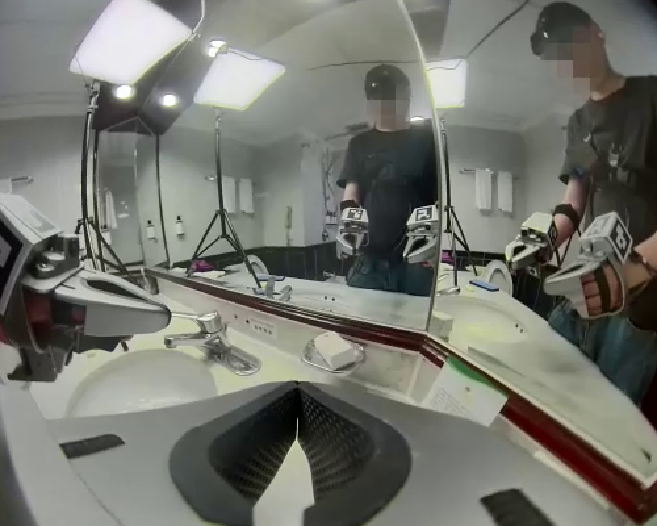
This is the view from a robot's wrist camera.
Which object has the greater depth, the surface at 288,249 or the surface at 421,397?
The surface at 288,249
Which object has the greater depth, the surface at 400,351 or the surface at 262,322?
The surface at 262,322
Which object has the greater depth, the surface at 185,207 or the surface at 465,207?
The surface at 465,207
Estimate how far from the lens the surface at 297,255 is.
Approximately 2.19 meters
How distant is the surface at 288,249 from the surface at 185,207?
Approximately 1.15 meters
